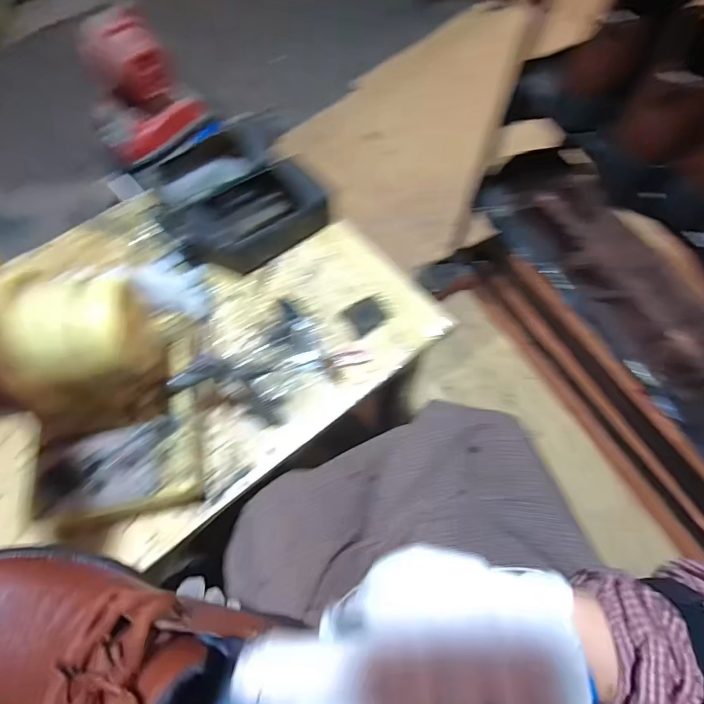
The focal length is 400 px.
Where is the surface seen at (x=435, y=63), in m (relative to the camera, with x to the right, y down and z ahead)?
(0.269, -0.932, 1.280)

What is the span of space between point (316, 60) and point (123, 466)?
1.448m

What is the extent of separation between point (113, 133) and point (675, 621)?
3.655 feet

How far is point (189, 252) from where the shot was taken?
562 mm

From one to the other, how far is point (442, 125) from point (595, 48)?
2.732ft

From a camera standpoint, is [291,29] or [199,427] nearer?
[199,427]

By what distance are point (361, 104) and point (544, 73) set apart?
0.959 meters

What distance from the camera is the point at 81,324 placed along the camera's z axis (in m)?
0.315

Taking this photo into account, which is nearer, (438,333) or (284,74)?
(438,333)

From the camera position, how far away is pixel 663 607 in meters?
0.226

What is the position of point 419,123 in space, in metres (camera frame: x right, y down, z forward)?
(0.227, -0.771, 1.340)

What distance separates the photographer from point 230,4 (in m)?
1.143

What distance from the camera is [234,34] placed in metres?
1.194

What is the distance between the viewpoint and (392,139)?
139.9cm

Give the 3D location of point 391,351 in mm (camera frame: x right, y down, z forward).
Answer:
(52, 0, 514)

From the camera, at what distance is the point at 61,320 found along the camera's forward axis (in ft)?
1.030

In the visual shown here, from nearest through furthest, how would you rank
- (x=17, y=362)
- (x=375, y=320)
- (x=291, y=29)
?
(x=17, y=362)
(x=375, y=320)
(x=291, y=29)

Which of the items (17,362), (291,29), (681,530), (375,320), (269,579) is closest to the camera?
(17,362)

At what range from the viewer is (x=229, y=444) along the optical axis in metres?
0.471

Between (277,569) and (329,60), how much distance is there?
1527 millimetres

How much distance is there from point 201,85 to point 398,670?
151.4cm

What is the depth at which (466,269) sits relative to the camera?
1.071 metres

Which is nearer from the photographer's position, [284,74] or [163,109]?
[163,109]
